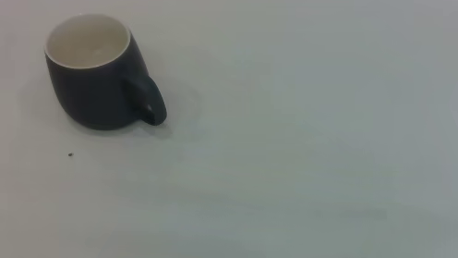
**How far should the jaws open to grab the grey cup (mm)?**
95

**The grey cup is how far from the camera (mm)?**
540

